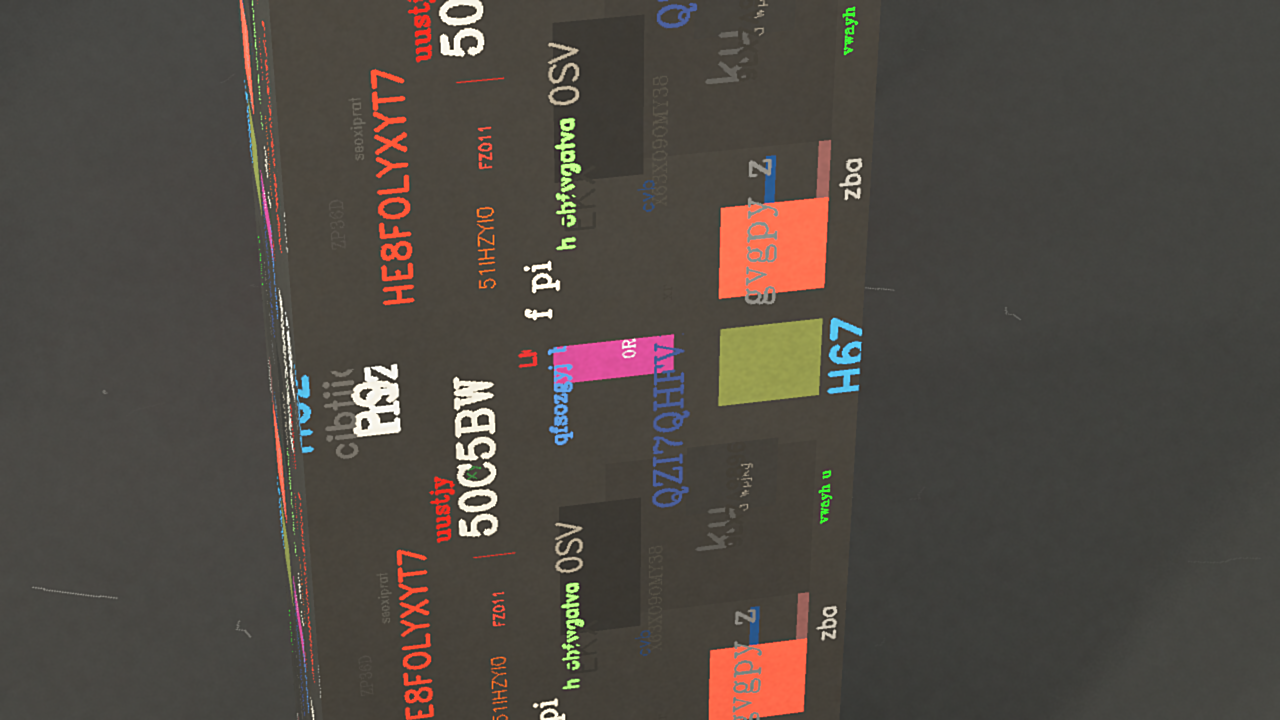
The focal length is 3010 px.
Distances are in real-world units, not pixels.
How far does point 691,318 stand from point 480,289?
1.05 inches

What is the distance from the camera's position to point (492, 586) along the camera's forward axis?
0.383 metres

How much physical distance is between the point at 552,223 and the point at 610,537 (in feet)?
0.160

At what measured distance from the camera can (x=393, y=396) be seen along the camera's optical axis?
1.191 feet

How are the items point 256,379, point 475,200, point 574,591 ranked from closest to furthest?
1. point 475,200
2. point 574,591
3. point 256,379

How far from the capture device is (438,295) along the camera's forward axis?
35.6 cm

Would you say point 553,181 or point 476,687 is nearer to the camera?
point 553,181

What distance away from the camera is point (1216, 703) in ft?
1.634

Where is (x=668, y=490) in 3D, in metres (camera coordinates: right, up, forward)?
(0.004, -0.016, 0.380)

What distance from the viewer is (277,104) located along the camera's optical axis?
1.105ft

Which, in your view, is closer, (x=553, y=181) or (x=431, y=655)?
(x=553, y=181)

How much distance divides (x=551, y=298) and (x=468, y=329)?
0.035 ft

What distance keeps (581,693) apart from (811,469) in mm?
44

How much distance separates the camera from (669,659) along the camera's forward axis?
0.396 metres

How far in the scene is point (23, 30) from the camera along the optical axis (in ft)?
2.235

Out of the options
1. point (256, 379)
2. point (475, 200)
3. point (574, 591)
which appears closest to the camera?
point (475, 200)

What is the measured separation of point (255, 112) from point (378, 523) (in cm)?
5.9

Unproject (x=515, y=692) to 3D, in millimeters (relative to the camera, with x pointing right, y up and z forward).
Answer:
(-16, -44, 394)

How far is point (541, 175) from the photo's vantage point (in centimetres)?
34.9

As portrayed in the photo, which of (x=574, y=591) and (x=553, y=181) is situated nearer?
(x=553, y=181)

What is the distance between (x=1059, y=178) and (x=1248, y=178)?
4.0cm

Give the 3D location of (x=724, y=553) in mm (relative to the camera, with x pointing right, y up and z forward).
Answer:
(11, -25, 387)

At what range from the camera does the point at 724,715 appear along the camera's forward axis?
0.404m
